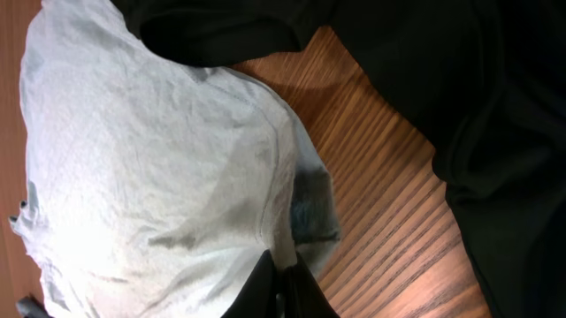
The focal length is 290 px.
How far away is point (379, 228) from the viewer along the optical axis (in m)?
0.199

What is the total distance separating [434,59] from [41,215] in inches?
23.03

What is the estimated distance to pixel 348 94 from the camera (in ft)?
0.593

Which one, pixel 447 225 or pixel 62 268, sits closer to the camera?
pixel 447 225

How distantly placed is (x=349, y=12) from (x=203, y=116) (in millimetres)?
142

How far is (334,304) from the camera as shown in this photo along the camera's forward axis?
9.47 inches

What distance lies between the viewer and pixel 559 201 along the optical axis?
143mm

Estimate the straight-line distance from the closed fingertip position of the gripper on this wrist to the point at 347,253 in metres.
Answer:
0.139

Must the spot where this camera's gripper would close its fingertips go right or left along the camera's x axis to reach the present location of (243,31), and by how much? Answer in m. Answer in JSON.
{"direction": "left", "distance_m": 0.025}

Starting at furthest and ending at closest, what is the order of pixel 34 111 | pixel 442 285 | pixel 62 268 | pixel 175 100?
pixel 62 268, pixel 34 111, pixel 175 100, pixel 442 285

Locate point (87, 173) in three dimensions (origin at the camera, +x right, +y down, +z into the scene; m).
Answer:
(-0.244, 0.019, 0.360)

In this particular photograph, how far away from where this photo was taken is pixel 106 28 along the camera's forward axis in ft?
0.847

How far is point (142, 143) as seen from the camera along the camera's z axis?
0.950ft

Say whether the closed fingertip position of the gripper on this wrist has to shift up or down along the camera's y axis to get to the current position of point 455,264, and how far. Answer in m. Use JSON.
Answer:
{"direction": "down", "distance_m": 0.034}

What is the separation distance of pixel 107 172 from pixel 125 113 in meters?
0.093

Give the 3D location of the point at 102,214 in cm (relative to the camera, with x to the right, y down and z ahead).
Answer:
(-23.4, 7.4, 37.5)

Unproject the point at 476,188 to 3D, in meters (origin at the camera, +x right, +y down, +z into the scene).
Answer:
(0.101, 0.016, 0.147)

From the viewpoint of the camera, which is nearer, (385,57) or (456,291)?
(385,57)

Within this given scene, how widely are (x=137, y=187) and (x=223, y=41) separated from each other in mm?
201

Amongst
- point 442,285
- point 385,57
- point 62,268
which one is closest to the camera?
point 385,57

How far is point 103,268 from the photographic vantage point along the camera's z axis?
379 millimetres

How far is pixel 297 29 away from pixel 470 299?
201 mm

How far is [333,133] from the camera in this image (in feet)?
0.634

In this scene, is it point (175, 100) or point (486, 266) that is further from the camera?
point (175, 100)

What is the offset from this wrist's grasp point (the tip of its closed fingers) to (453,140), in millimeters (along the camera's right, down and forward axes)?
(85, -44, 44)

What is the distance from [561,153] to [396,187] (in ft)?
0.262

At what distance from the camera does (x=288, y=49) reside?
174 mm
